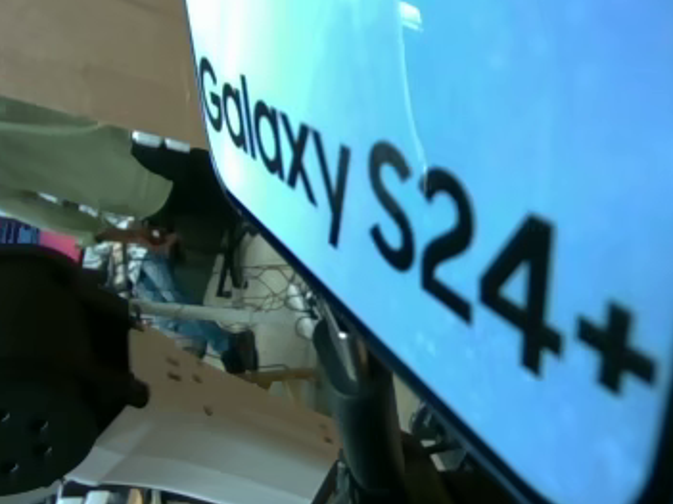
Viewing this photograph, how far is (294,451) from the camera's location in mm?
333

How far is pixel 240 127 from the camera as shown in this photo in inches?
2.68

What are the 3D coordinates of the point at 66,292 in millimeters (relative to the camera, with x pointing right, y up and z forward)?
(-120, -18, 292)

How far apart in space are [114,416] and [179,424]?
0.106 feet

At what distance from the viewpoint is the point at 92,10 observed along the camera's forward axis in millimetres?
734

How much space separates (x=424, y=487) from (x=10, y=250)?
0.268 metres

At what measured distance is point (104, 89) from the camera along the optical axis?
0.780 meters

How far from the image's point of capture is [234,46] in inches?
2.49

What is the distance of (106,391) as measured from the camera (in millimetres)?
261

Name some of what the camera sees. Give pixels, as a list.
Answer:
- phone (461,150)
- black charger cable (365,430)

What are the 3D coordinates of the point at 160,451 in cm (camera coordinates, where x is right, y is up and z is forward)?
(-8.0, -9.2, 29.4)

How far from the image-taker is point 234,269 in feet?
11.823

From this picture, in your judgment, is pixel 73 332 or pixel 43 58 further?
pixel 43 58

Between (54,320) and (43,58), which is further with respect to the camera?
(43,58)

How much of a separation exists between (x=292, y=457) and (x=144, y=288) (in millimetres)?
3307

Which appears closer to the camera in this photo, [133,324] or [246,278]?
[133,324]

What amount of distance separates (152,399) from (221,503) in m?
0.084

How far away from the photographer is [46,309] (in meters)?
0.273
